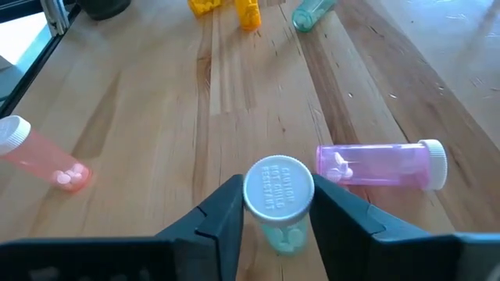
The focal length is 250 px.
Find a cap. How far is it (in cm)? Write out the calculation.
Pixel: (278, 184)
Endpoints: (278, 155), (278, 226)
Span in pixels = 226 - 155 = 71 px
Real span: about 2.7 cm
Distance = focal length * real span / span in pixels = 250 * 2.7 / 71 = 9.5 cm
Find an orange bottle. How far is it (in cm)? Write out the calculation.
Pixel: (248, 15)
Endpoints: (238, 16), (258, 12)
Span in pixels = sqrt((258 - 238)^2 + (16 - 12)^2) = 20 px
Real span: about 2.1 cm
Distance = focal length * real span / span in pixels = 250 * 2.1 / 20 = 26.2 cm
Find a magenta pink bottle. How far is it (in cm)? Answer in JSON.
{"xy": [28, 151], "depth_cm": 15.5}
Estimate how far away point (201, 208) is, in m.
0.07
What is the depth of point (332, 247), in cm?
8.1
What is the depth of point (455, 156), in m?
0.15
